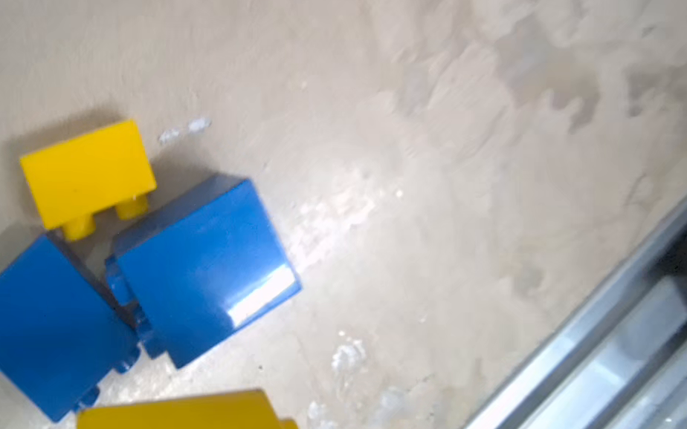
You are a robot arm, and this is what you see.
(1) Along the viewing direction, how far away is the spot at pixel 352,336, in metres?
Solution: ~0.179 m
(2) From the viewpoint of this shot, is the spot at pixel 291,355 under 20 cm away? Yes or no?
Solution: yes
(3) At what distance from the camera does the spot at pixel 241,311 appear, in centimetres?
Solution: ~12.5 cm
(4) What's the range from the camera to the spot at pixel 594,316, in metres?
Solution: ~0.227 m
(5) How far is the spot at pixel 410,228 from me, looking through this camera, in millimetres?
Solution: ~185 mm
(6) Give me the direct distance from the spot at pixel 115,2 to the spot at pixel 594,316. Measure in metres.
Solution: ~0.207 m
